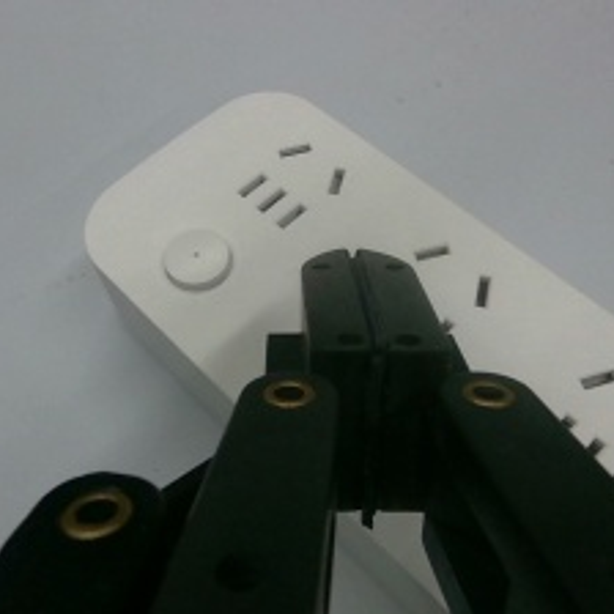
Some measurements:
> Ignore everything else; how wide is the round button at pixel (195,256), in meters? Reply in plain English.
The physical width of the round button at pixel (195,256) comes out to 0.015 meters.
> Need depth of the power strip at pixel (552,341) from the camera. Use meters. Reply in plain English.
From the lens, the power strip at pixel (552,341) is about 0.119 meters away.
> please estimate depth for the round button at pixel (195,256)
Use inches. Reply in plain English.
The range from the camera to the round button at pixel (195,256) is 5.0 inches.
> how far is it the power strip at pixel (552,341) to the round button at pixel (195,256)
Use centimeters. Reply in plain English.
Straight-line distance, the power strip at pixel (552,341) to the round button at pixel (195,256): 7.6 centimeters.
